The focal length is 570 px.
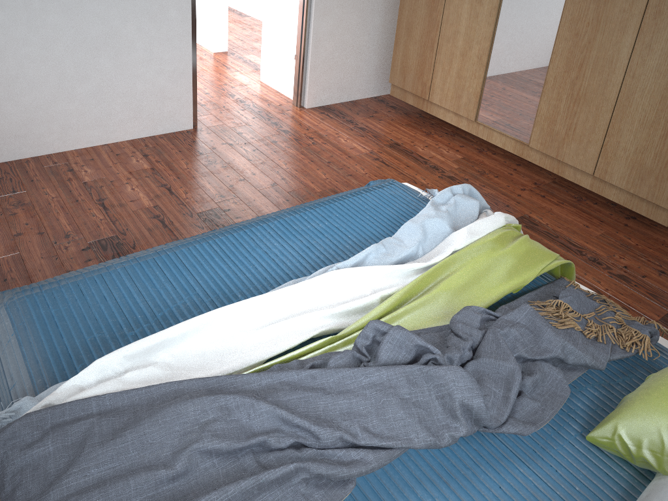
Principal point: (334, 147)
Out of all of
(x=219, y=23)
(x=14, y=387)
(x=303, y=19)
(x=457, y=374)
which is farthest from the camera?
(x=219, y=23)

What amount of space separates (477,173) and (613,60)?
3.47ft

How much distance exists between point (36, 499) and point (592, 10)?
314 centimetres

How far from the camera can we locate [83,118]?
11.2 ft

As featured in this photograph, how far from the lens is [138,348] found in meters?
1.54

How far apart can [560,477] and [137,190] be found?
2.41 meters

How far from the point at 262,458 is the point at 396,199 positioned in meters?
1.50

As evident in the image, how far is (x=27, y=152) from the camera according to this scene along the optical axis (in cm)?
330

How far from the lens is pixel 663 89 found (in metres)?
2.87

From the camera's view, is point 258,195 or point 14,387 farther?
point 258,195

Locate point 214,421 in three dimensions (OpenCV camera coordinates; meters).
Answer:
(-0.27, 0.63, 1.31)

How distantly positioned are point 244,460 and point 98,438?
1.08ft

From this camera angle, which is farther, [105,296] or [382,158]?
[382,158]

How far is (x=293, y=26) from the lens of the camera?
14.4ft

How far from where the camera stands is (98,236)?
2679mm

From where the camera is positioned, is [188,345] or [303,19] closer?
[188,345]

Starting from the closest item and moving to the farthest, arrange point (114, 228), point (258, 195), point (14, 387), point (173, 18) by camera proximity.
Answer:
point (14, 387) → point (114, 228) → point (258, 195) → point (173, 18)

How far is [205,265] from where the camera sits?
6.79ft

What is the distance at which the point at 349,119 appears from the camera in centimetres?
433

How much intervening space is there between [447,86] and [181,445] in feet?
10.4

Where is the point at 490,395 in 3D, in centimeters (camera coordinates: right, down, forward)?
(41, 64, 147)

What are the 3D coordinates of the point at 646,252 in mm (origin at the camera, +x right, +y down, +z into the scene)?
(1636, 553, 2983)

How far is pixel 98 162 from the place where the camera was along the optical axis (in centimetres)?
334
